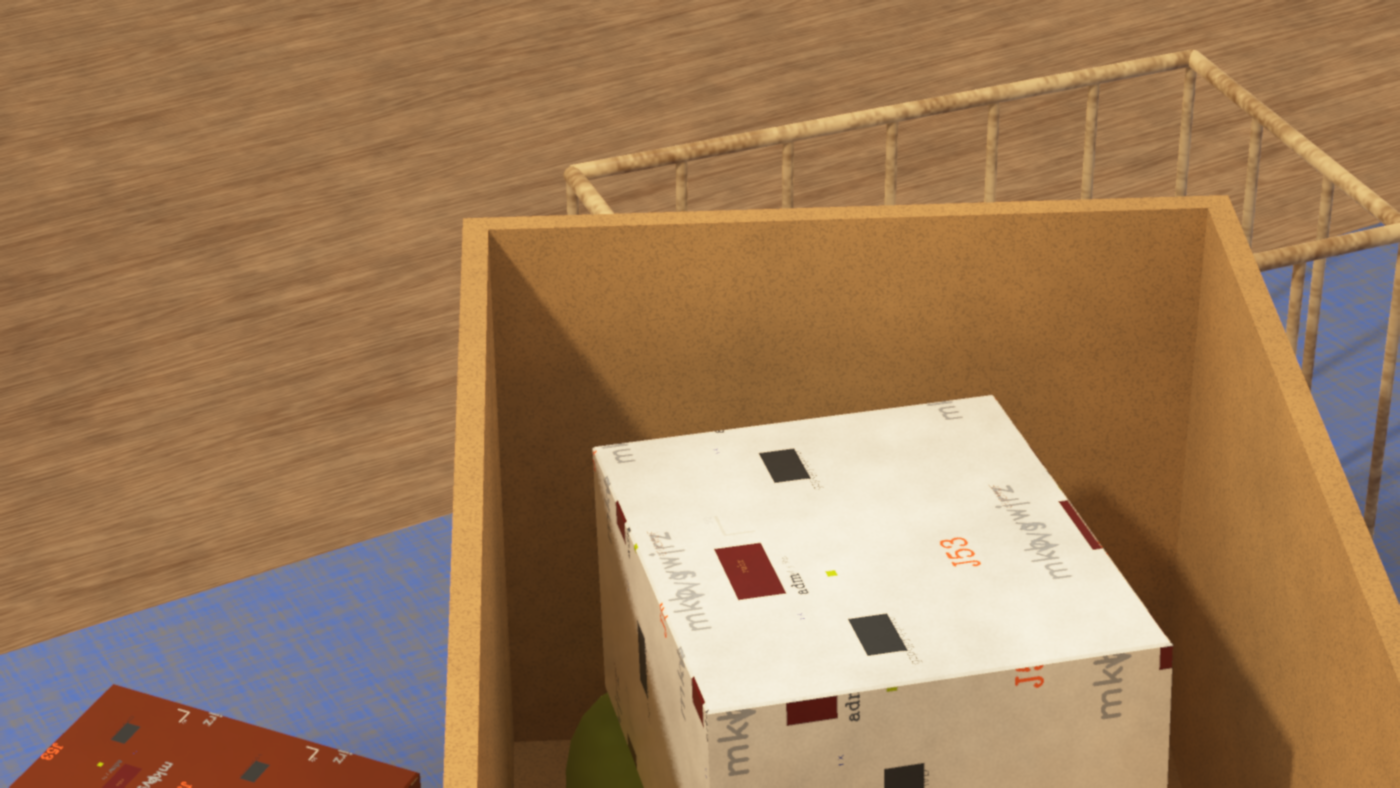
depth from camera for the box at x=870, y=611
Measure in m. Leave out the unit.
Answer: 0.901
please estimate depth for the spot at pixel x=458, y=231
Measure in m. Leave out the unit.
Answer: 3.212
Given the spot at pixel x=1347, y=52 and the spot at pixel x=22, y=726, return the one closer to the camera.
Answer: spot at pixel x=22, y=726
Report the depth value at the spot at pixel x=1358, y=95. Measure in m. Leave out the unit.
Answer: 3.469
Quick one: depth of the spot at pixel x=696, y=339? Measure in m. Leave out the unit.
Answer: 1.049
